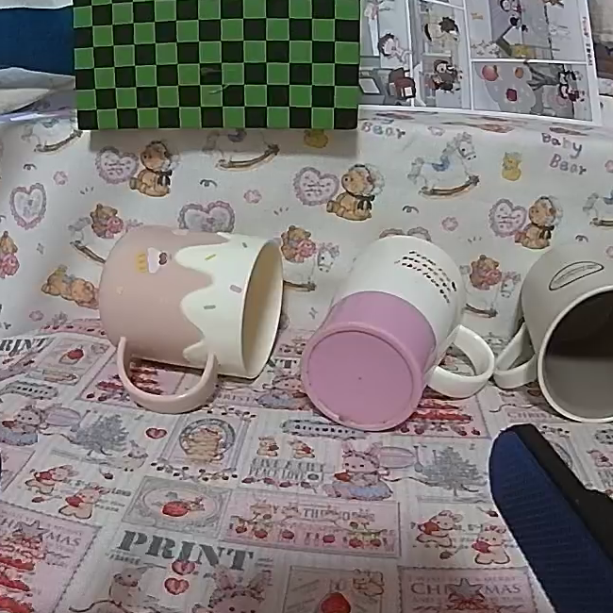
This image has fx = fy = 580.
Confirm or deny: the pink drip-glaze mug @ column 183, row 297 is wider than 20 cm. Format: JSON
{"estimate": false}

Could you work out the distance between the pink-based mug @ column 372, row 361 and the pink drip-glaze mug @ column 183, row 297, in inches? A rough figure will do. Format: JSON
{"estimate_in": 4}

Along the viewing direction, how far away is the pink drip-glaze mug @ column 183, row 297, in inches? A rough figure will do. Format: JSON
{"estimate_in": 12}

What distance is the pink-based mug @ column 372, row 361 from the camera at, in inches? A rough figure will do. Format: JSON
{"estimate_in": 11}

